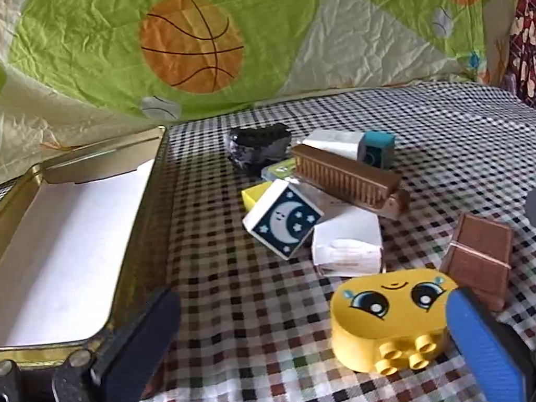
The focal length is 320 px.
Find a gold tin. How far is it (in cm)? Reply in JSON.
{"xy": [154, 255], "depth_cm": 18.4}
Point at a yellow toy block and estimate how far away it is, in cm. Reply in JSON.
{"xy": [247, 193], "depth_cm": 23.0}
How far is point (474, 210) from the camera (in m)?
0.237
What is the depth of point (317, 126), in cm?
42.9
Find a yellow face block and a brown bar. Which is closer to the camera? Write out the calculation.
Yellow face block: pixel (389, 318), depth ≈ 12.8 cm
Brown bar: pixel (354, 181), depth ≈ 20.3 cm
Depths: 12.8 < 20.3
Closer to the camera: yellow face block
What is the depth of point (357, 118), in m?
0.448
